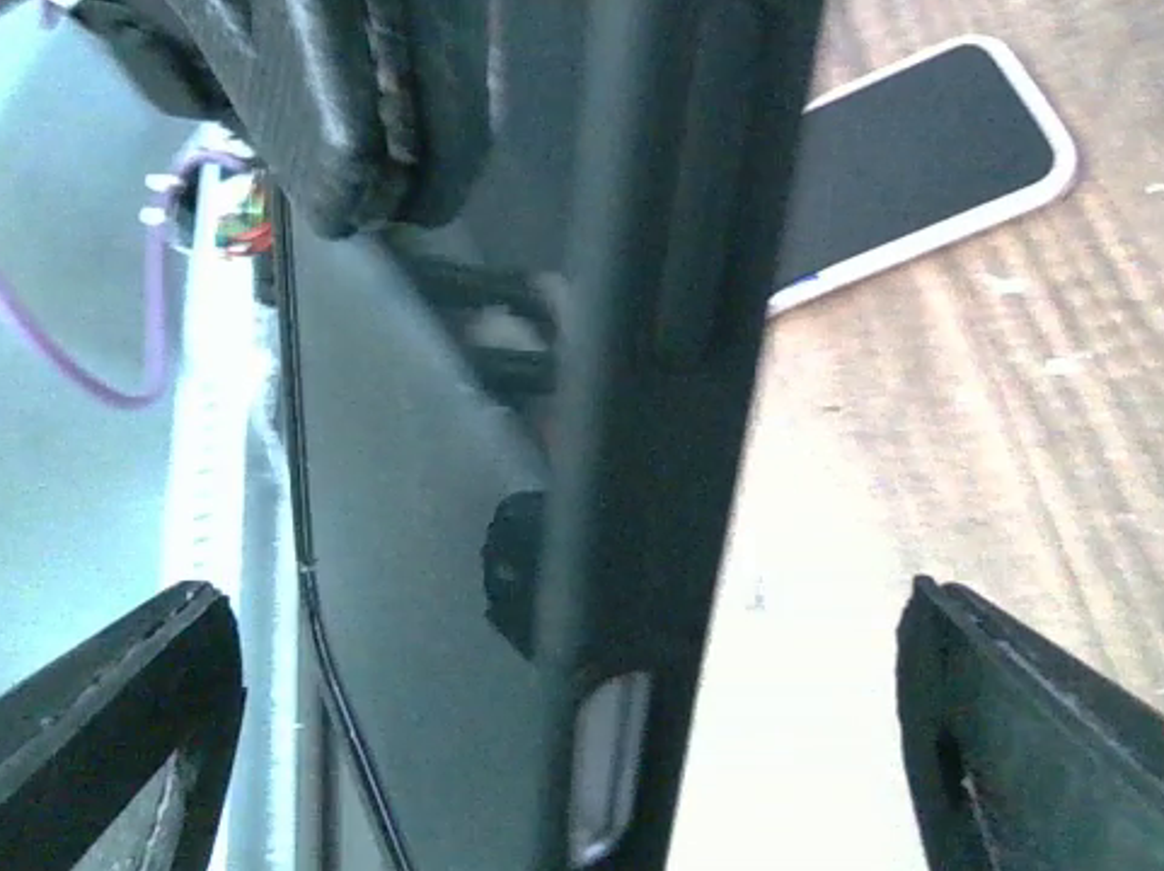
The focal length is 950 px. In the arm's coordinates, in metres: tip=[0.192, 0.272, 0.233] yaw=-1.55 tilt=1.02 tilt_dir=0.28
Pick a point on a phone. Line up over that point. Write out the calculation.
Phone: at (944, 143)
Spot straight below the gripper: (867, 776)
Gap right in the image: about 0.060 m
Gap up in the image: about 0.201 m
Image right, in the arm's axes = (cos(yaw), sin(yaw)) = (cos(-1.55), sin(-1.55)) = (0.021, -1.000)
Image up, in the arm's axes = (-sin(yaw), cos(yaw)) = (1.000, 0.021)
Move = gap right * image right + gap up * image up = 0.060 * (0.021, -1.000) + 0.201 * (1.000, 0.021) = (0.202, -0.056) m
Target = tip + move = (0.192, 0.272) + (0.202, -0.056) = (0.394, 0.216) m
Length of the move = sqrt(0.202^2 + (-0.056)^2) = 0.210 m
Lined up before the move (within 0.02 m)? 0.210 >= 0.02, so no
